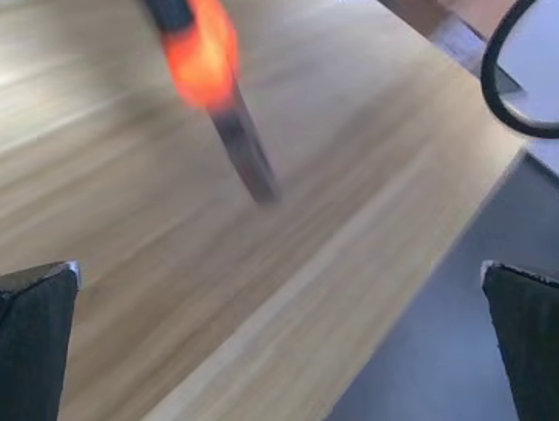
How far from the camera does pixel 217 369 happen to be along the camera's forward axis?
257 millimetres

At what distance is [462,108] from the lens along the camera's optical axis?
490 millimetres

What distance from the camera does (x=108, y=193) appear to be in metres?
0.288

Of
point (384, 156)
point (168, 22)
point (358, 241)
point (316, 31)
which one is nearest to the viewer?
point (168, 22)

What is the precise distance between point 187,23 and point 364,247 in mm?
180

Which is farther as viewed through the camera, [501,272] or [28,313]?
[501,272]

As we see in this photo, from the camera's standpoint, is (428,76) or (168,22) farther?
(428,76)

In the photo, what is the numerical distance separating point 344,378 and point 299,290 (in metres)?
0.048

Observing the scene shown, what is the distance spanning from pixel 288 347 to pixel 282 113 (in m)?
0.163

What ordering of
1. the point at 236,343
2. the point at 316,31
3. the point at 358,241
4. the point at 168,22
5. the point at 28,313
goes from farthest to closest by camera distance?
the point at 316,31 → the point at 358,241 → the point at 236,343 → the point at 168,22 → the point at 28,313

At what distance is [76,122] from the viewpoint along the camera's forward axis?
306mm

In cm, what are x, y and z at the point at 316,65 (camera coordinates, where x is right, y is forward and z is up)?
(2.6, 43.7, 10.2)

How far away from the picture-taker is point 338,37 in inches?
18.79

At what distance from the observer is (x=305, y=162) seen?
36.5 cm

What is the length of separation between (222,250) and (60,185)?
0.271ft

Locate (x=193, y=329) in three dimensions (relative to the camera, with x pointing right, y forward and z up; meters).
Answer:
(-0.038, 0.263, -0.052)

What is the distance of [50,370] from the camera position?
87 mm

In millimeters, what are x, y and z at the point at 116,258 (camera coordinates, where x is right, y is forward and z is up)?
(-73, 268, -21)

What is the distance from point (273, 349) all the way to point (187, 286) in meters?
0.048

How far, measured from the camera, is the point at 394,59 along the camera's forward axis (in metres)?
0.495

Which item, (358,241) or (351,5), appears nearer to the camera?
(358,241)

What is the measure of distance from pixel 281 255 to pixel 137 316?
8.6cm

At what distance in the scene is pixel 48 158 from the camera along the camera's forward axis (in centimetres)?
28.5
